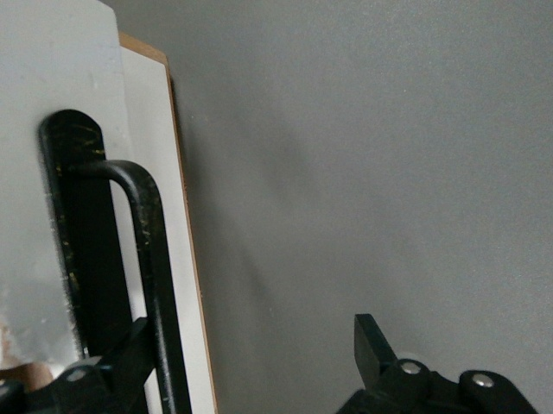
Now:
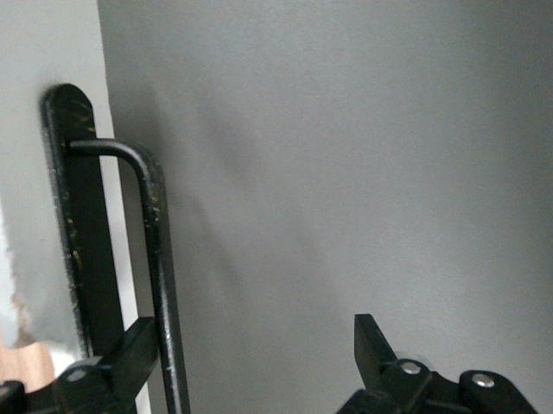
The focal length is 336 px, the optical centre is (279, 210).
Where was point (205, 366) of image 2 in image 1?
hidden
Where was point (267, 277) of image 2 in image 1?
[448, 306]
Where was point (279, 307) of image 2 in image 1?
[460, 342]
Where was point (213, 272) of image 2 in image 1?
[384, 295]
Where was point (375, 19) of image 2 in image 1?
out of view
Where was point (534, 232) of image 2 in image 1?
out of view
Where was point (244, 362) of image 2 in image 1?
hidden
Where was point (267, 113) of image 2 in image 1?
[464, 119]
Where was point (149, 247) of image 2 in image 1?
moved
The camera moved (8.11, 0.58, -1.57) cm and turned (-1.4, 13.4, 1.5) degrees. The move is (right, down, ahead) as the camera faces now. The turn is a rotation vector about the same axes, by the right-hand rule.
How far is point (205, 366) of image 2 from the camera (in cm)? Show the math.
Same point in image 1: hidden, so can't triangulate
Depth ≈ 32.2 cm
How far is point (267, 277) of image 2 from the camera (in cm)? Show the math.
Same point in image 1: (448, 306)
Lens distortion: small
Without the rotation = (448, 306) rotated by (1.4, -13.4, -1.5) degrees = (360, 287)
Shift in x = 360 − 267 = 93 px
Pixels from centre = 360 − 279 = 81 px
Depth = (focal length × move right − pixels from centre × move ahead) ÷ shift = (336 × 8.11 − 81 × (-1.57)) ÷ 93 = (2724.96 − (-127.17)) ÷ 93 = 2852.13 ÷ 93 = 30.7 cm
